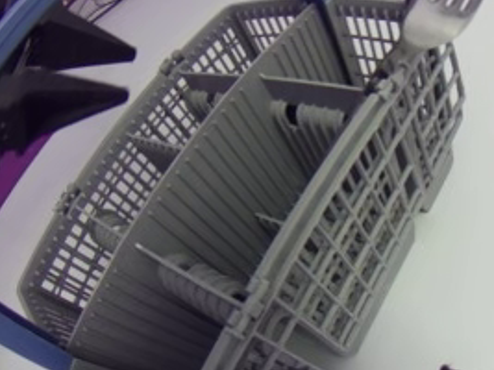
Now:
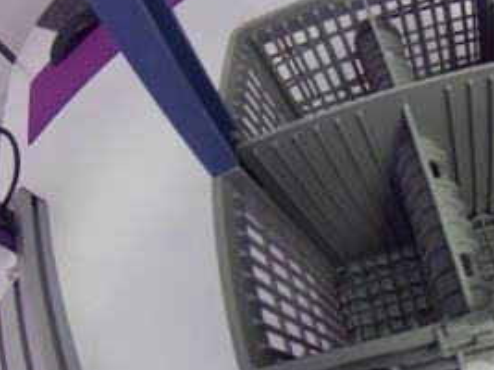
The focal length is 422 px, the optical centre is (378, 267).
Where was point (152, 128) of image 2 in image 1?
hidden
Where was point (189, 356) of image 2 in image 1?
out of view
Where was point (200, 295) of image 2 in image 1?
out of view
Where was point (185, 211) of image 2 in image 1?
hidden
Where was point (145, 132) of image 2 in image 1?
hidden
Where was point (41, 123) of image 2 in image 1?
out of view
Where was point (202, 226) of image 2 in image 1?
hidden
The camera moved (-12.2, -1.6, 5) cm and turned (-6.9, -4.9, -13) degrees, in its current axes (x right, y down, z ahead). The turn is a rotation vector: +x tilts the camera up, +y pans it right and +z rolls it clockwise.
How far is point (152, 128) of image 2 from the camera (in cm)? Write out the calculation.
In image 1: hidden, so can't triangulate
Depth by eye ≈ 33.0 cm
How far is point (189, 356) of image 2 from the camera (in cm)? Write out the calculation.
In image 1: out of view, so can't triangulate
Depth by eye ≈ 23.9 cm
